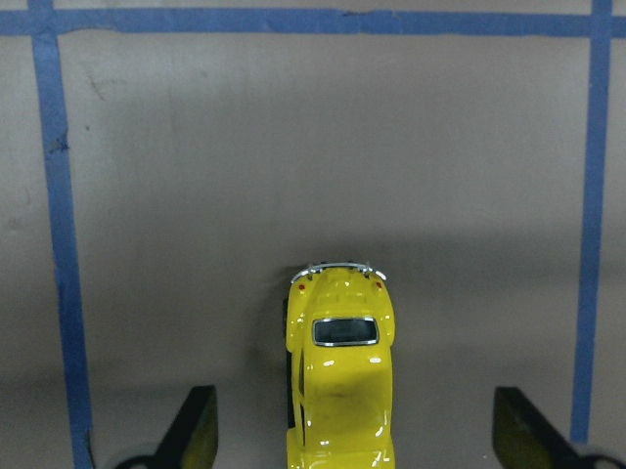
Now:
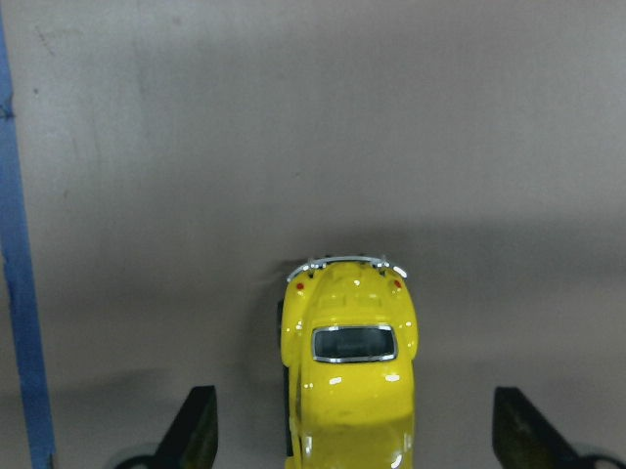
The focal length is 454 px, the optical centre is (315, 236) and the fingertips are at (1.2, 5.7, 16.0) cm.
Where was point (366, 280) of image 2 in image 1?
[354, 282]
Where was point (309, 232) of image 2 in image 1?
[308, 243]
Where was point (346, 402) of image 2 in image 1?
[339, 377]
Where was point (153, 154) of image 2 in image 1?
[181, 180]
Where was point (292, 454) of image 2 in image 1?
[294, 425]
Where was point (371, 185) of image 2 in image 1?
[357, 205]
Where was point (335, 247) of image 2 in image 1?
[329, 255]
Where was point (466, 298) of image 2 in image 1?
[433, 296]
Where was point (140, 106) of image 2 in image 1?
[172, 141]
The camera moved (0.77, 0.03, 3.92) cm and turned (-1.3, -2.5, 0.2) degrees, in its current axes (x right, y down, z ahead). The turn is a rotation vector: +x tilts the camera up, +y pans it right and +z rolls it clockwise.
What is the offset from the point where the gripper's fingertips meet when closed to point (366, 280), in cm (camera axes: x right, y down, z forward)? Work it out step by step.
In image 1: (354, 282)
Lens distortion: small
With the camera's turn undone = (354, 282) rotated by (1.3, 2.5, -0.2) degrees = (374, 272)
Shift in x = 374 - 366 = 8 px, too small to triangulate
Depth by eye ~ 15.0 cm
Right of the camera = (x - centre x) * depth / focal length = (366 - 315) * 15.0 / 454 = 1.7 cm
Down from the camera = (y - centre y) * depth / focal length = (280 - 236) * 15.0 / 454 = 1.5 cm
Offset = (right, down, depth) - fingertips = (1.7, 1.5, 15.0) - (1.2, 5.7, 16.0) = (0.5, -4.2, -1.0) cm
Is that point where the fingertips would close? no
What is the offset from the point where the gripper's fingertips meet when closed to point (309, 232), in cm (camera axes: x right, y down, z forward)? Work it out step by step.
In image 1: (308, 243)
Lens distortion: small
With the camera's turn undone = (308, 243) rotated by (1.3, 2.5, -0.2) degrees = (328, 233)
Shift in x = 328 - 309 = 19 px
Pixels from centre = 328 - 315 = 13 px
Depth = (focal length * move right - pixels from centre * move ahead) / shift = (454 * 0.77 - 13 * 3.92) / 19 = (349.58 - 50.96) / 19 = 298.62 / 19 = 15.7 cm
Right of the camera = (x - centre x) * depth / focal length = (309 - 315) * 15.7 / 454 = -0.2 cm
Down from the camera = (y - centre y) * depth / focal length = (232 - 236) * 15.7 / 454 = -0.1 cm
Offset = (right, down, depth) - fingertips = (-0.2, -0.1, 15.7) - (1.2, 5.7, 16.0) = (-1.4, -5.8, -0.3) cm
Is that point where the fingertips would close? no
